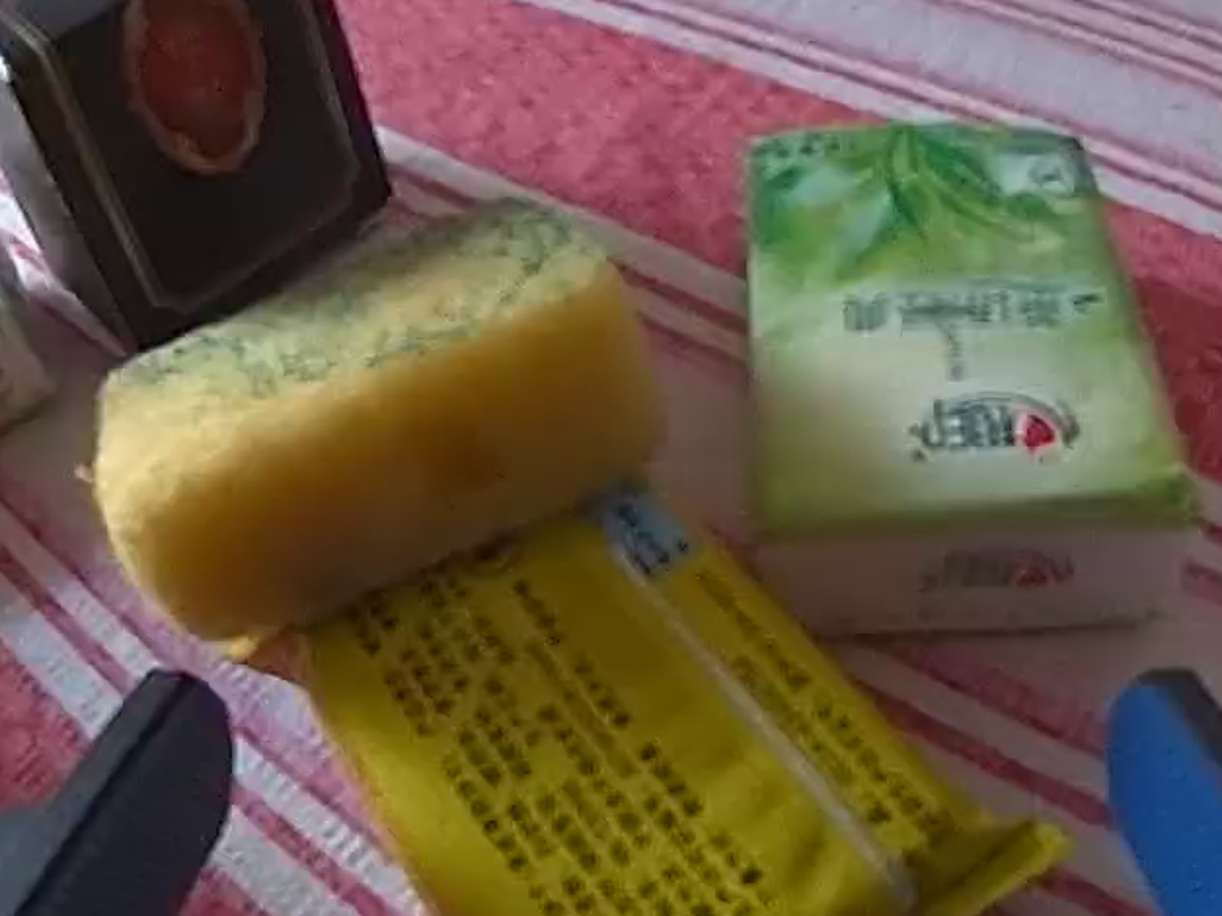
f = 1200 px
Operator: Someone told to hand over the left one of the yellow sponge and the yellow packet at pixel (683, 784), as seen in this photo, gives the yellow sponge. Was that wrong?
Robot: no
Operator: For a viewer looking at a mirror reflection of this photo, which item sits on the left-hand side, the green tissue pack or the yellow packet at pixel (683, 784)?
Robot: the green tissue pack
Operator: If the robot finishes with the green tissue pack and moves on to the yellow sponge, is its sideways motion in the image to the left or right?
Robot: left
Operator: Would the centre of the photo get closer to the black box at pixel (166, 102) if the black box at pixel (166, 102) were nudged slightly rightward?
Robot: yes
